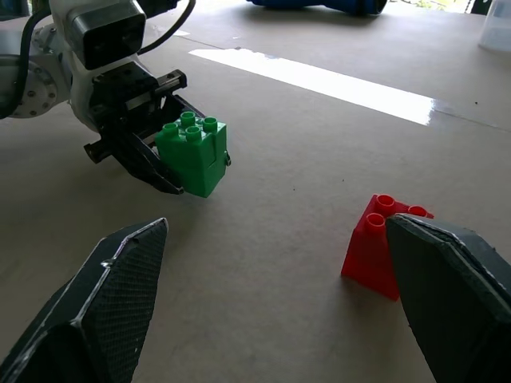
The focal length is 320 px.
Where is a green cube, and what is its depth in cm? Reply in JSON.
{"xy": [192, 143], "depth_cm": 18.4}
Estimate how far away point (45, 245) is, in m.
0.193
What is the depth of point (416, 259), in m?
0.080
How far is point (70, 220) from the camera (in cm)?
21.0
